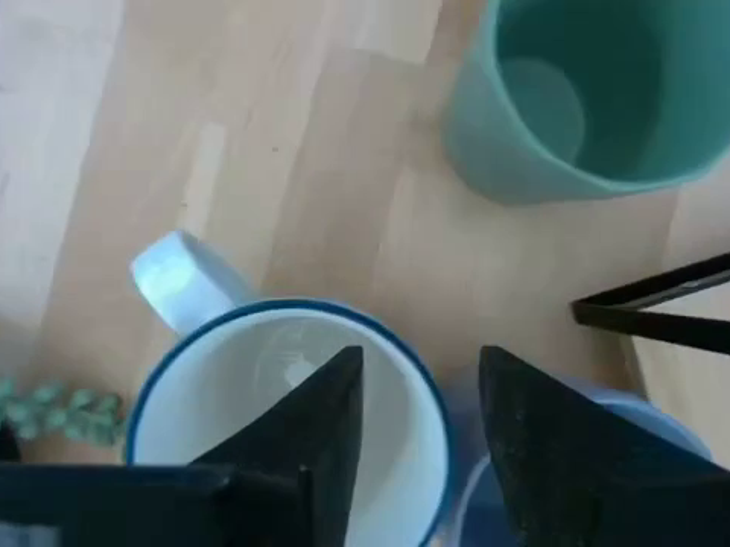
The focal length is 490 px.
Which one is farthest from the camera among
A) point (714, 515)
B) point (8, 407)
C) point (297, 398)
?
point (8, 407)

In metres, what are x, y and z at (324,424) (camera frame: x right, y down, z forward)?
(-0.006, 0.021, 0.069)

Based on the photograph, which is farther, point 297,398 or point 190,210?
point 190,210

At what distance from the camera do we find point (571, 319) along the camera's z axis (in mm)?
262

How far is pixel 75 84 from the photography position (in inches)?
9.88

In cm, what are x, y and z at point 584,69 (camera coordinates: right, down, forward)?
(10.6, -9.8, 23.4)

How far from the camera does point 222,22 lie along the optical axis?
0.839ft

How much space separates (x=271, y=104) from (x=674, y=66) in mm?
182

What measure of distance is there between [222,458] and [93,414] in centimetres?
20.2

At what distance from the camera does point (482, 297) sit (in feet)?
0.849

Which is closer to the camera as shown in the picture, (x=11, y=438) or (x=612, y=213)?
(x=11, y=438)

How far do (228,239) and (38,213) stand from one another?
0.095 meters

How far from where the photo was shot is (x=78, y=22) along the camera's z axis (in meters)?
0.252

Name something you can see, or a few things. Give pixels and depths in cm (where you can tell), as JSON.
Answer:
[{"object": "teal mug", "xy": [612, 91], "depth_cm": 22.7}, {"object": "white mug", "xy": [225, 392]}]

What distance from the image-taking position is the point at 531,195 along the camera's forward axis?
0.201 m

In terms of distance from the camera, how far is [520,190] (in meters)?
0.203

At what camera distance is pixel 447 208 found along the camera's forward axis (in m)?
0.259
